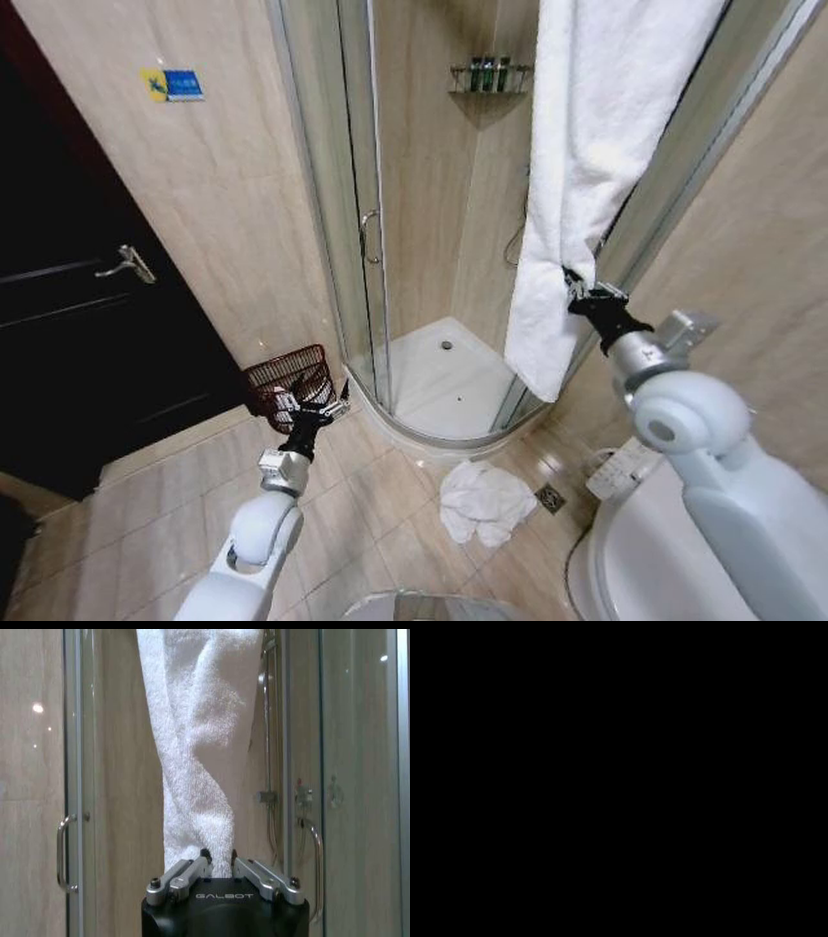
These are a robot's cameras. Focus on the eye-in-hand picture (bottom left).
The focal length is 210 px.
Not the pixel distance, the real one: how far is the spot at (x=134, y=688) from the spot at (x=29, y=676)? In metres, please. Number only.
0.428
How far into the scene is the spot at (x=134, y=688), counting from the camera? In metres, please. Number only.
0.938
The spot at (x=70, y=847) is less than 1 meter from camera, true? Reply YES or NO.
YES
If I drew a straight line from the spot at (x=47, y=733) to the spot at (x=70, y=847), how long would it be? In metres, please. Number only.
0.536
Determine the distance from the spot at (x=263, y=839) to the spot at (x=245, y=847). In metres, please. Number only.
0.124
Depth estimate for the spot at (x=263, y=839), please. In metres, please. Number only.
1.058
